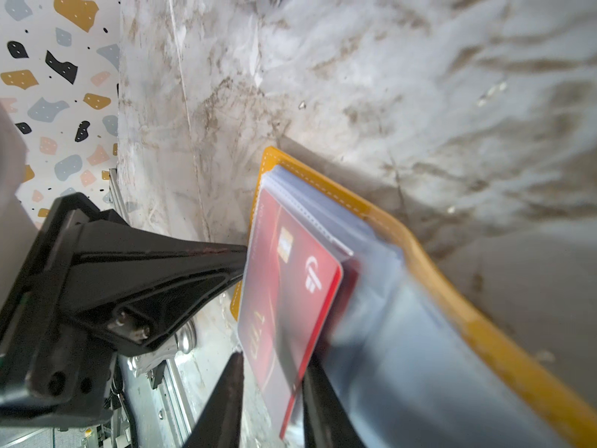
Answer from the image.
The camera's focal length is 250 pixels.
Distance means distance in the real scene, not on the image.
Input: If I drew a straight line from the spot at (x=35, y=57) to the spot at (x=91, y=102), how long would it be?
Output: About 8 centimetres.
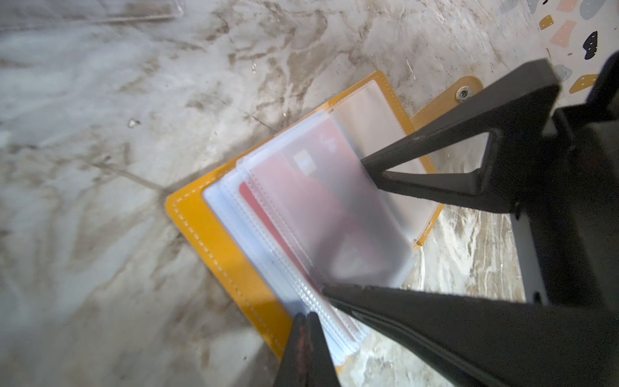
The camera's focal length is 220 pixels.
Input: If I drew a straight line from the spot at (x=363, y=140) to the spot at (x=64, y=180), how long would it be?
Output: About 14 centimetres.
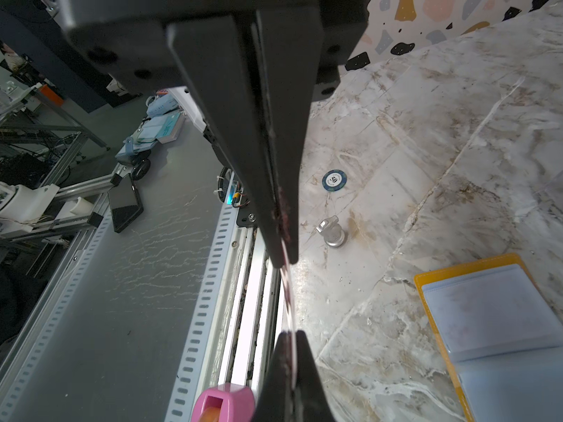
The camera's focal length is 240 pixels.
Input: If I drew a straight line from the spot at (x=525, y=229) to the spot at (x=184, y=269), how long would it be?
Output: About 47 centimetres.
